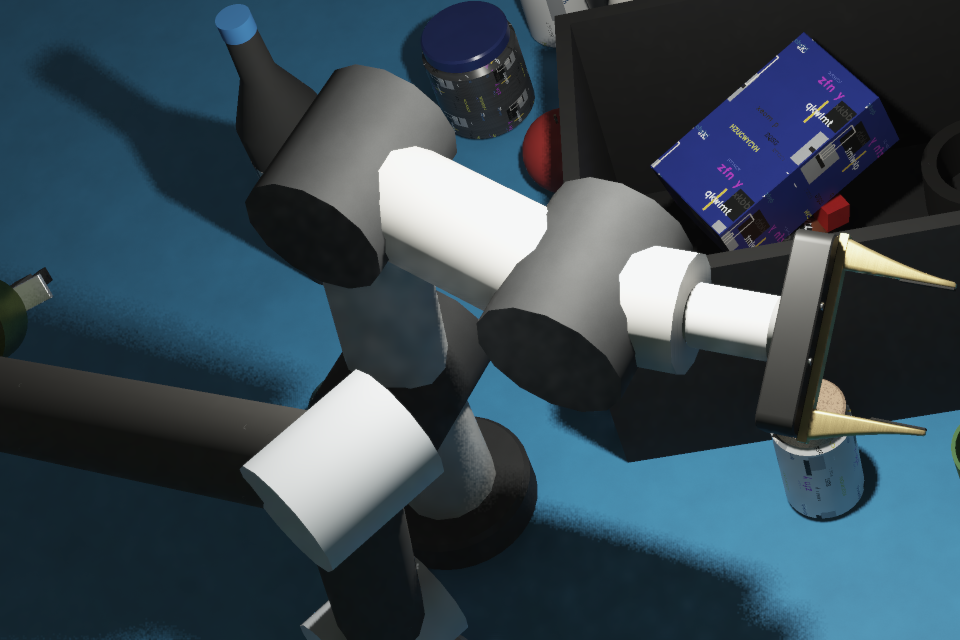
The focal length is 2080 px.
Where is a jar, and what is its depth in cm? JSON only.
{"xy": [822, 465], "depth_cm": 154.8}
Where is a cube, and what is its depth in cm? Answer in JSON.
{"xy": [833, 213], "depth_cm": 166.9}
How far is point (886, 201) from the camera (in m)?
1.79
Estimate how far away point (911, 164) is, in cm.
180.7
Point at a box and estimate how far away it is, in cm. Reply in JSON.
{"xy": [776, 149], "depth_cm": 163.6}
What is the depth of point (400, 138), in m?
1.35
